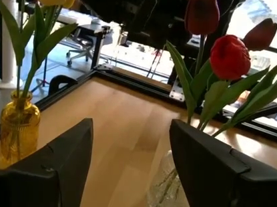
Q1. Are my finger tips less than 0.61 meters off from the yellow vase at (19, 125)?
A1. yes

